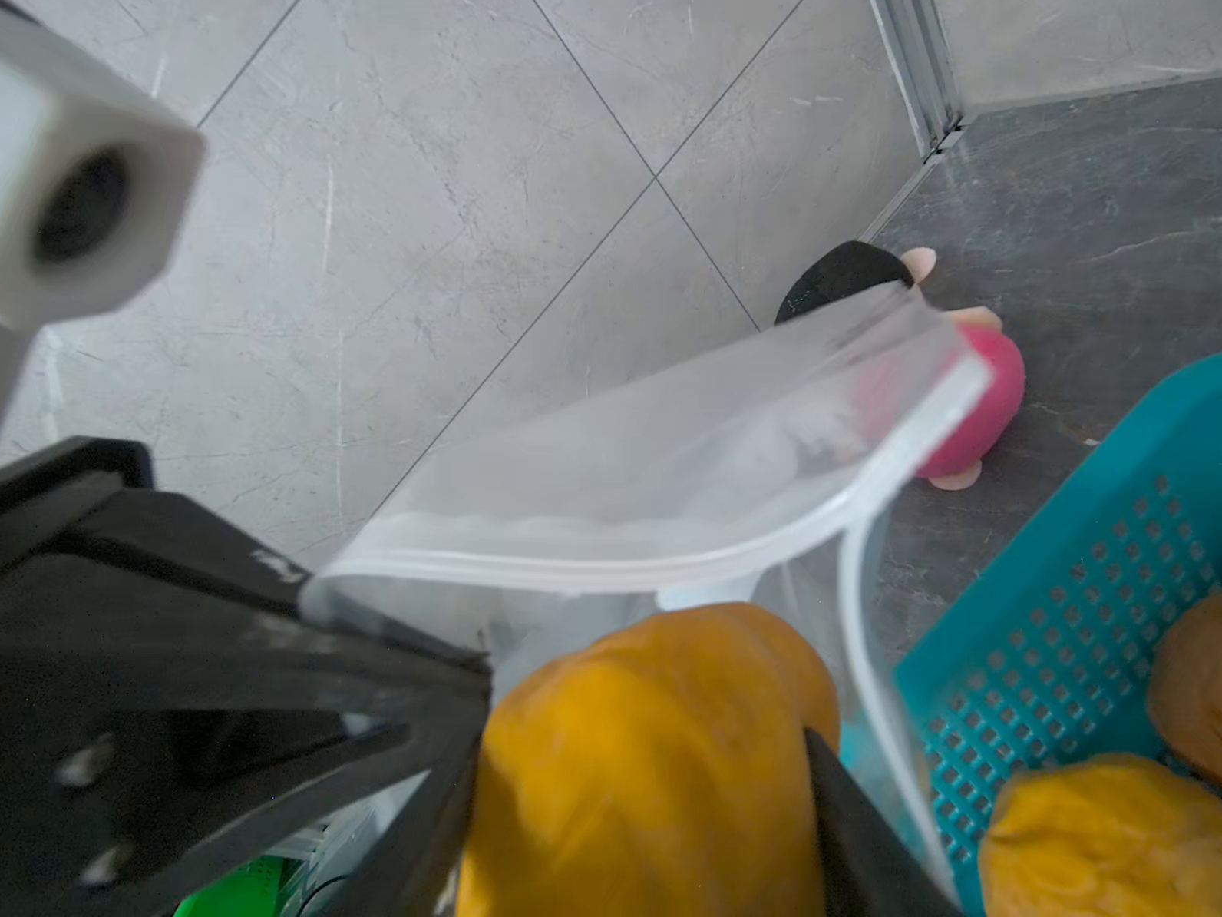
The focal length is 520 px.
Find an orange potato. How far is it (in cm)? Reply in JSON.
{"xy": [657, 714], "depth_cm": 7.2}
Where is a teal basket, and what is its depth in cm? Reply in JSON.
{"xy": [1094, 633], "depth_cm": 20.0}
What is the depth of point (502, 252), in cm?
45.3
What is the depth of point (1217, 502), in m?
0.192
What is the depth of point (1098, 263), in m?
0.343
